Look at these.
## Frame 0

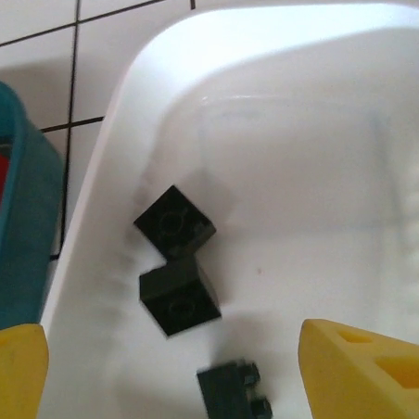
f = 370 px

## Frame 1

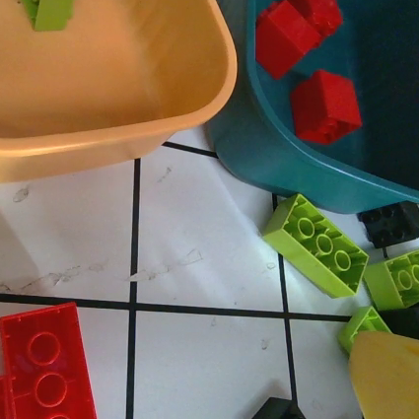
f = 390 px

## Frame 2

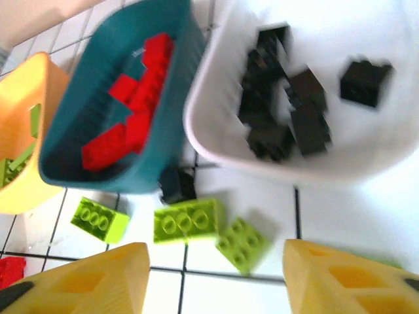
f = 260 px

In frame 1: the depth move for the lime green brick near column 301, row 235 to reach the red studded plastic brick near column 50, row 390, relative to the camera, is closer
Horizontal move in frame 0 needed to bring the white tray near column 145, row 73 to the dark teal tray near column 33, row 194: left.
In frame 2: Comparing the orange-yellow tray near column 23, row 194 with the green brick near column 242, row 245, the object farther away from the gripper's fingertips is the orange-yellow tray.
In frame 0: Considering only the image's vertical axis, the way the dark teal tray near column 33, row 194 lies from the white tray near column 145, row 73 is down.
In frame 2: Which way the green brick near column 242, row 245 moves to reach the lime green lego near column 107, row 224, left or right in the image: left.
